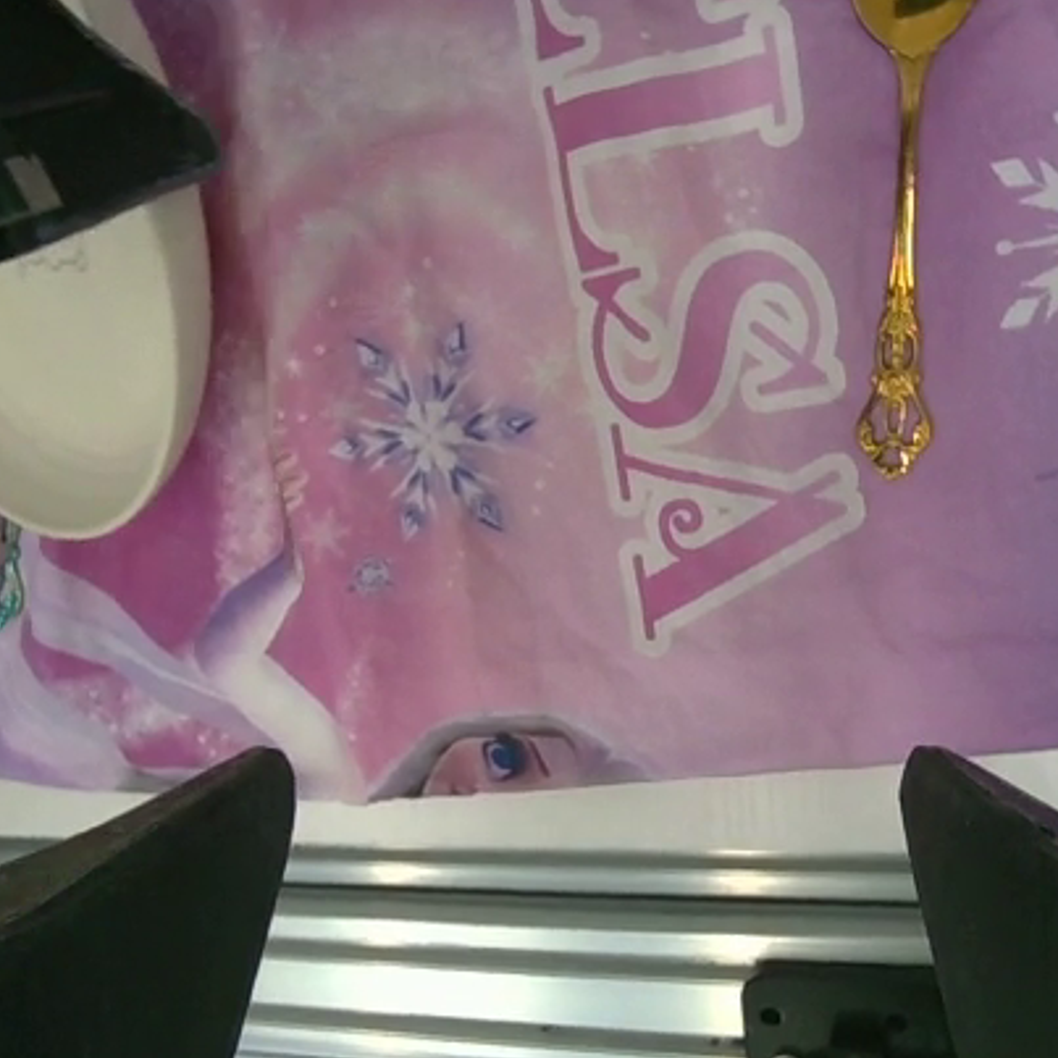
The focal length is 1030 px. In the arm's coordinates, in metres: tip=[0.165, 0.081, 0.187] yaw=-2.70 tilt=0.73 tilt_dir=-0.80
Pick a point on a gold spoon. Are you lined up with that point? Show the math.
Gold spoon: at (896, 439)
Where the gripper would land if lowered vertically: (760, 586)
Error right in the image ~ 0.037 m
Error up in the image ~ 0.044 m
Image right, in the arm's axes = (cos(yaw), sin(yaw)) = (cos(-2.70), sin(-2.70)) = (-0.904, -0.427)
Image up, in the arm's axes = (-sin(yaw), cos(yaw)) = (0.427, -0.904)
Move = error right * image right + error up * image up = 0.037 * (-0.904, -0.427) + 0.044 * (0.427, -0.904) = (-0.015, -0.056) m
New position = tip + move = (0.165, 0.081) + (-0.015, -0.056) = (0.150, 0.025) m
Distance to move = sqrt((-0.015)**2 + (-0.056)**2) = 0.058 m
Lined up (within 0.02 m)? 0.058 >= 0.02, so no
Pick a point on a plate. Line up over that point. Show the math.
Plate: at (45, 368)
Where the gripper would land if lowered vertically: (760, 586)
Error right in the image ~ -0.254 m
Error up in the image ~ 0.067 m
Image right, in the arm's axes = (cos(yaw), sin(yaw)) = (cos(-2.70), sin(-2.70)) = (-0.904, -0.427)
Image up, in the arm's axes = (-sin(yaw), cos(yaw)) = (0.427, -0.904)
Move = error right * image right + error up * image up = -0.254 * (-0.904, -0.427) + 0.067 * (0.427, -0.904) = (0.258, 0.048) m
New position = tip + move = (0.165, 0.081) + (0.258, 0.048) = (0.423, 0.129) m
Distance to move = sqrt(0.258**2 + 0.048**2) = 0.262 m
Lined up before the move (within 0.02 m)? 0.262 >= 0.02, so no
